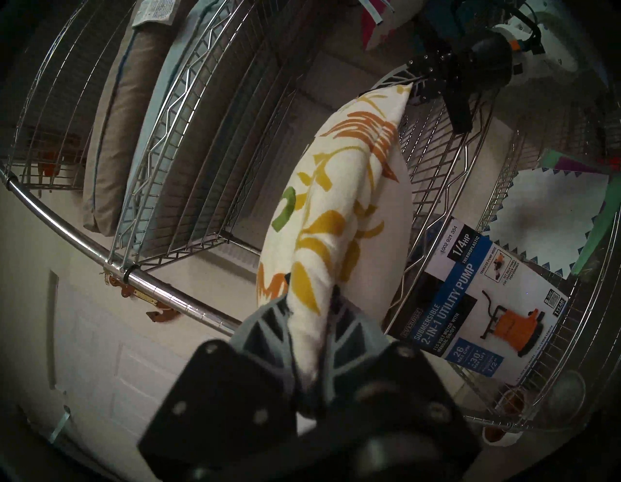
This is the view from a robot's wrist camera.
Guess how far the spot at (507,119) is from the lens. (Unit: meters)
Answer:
approximately 0.743 m
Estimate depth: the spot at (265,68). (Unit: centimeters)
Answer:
approximately 46.5 cm
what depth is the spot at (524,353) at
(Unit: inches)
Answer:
approximately 13.6 in
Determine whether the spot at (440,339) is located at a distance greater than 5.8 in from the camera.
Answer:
yep
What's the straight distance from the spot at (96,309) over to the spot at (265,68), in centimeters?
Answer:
approximately 112.0 cm
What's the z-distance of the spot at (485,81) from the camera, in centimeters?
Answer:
approximately 21.5 cm
